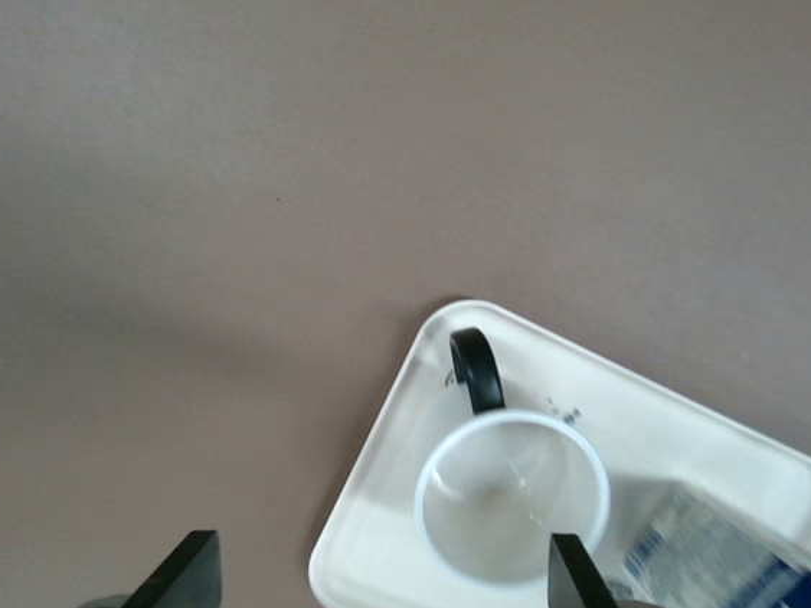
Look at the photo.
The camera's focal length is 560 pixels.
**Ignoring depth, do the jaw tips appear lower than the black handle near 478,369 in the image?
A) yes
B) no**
A) yes

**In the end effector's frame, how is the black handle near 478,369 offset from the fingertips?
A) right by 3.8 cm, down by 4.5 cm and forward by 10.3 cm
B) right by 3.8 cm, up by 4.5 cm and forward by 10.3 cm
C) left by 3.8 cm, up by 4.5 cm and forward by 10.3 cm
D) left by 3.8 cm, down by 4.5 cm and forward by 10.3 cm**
B) right by 3.8 cm, up by 4.5 cm and forward by 10.3 cm

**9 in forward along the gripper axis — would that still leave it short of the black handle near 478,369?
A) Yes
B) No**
B) No

